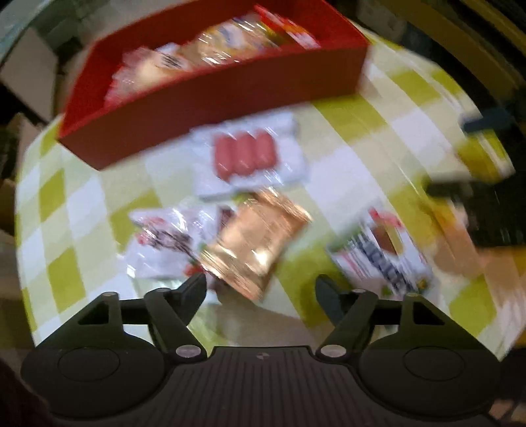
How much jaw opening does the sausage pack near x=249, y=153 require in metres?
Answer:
0.088 meters
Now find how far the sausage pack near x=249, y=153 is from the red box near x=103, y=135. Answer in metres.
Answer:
0.133 meters
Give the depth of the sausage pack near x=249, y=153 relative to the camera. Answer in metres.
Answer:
0.187 meters
